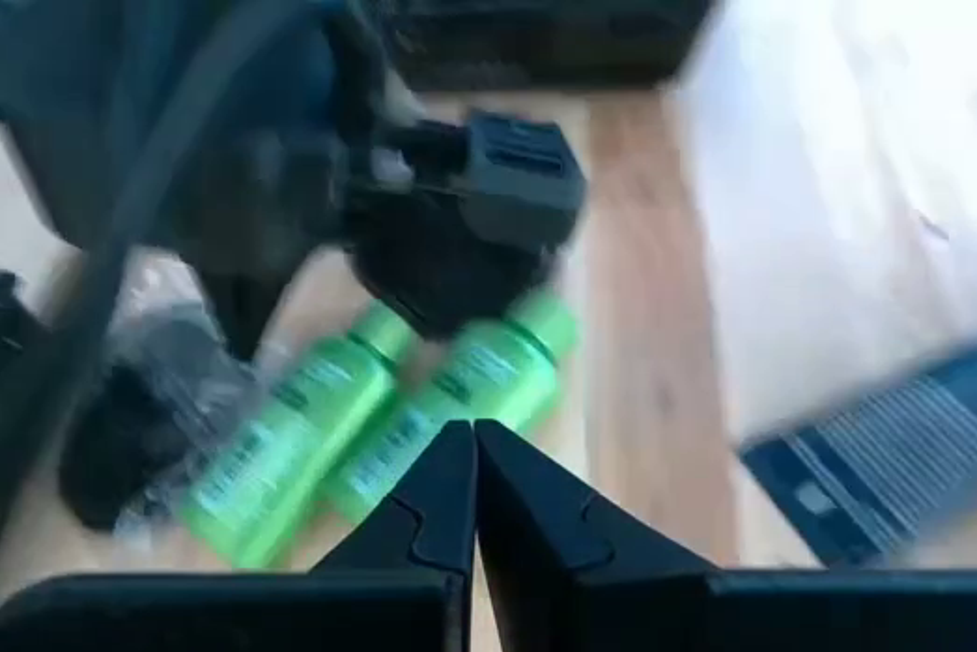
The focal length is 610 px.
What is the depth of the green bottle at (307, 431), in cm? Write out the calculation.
True size ≈ 9.7 cm
Edges: (213, 548), (400, 318)
Size in the image = √((400 − 213)² + (548 − 318)²) = 296 px
Distance from the camera = focal length × true size / size in the image = 610 × 9.7 / 296 = 20.0 cm
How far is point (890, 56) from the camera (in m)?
0.25
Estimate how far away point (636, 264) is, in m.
0.23
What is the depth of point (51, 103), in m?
0.09
